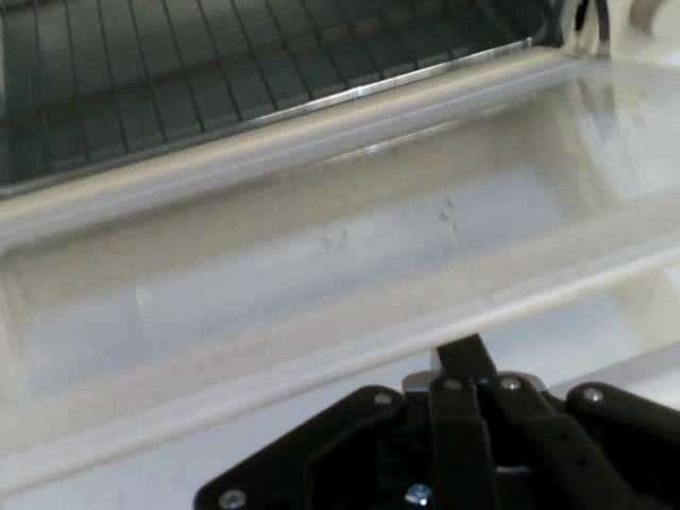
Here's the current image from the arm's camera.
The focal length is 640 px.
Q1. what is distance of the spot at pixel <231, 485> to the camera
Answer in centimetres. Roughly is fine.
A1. 11 centimetres.

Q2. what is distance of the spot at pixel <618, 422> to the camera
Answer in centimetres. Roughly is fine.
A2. 12 centimetres.

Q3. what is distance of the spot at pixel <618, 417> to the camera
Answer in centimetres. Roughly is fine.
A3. 12 centimetres.

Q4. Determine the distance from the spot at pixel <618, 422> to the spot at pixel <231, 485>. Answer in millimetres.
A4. 74 millimetres.

